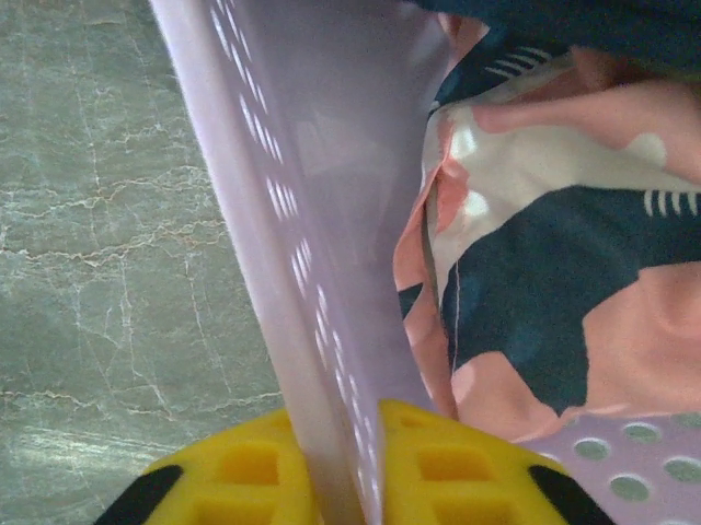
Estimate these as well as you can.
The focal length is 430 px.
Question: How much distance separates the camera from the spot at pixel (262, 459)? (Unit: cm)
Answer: 7.1cm.

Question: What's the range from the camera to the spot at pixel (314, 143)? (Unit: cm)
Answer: 13.9cm.

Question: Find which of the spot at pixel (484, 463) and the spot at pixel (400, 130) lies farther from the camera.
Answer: The spot at pixel (400, 130).

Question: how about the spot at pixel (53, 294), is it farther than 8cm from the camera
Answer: Yep.

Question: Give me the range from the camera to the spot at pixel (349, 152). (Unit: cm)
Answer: 13.9cm.

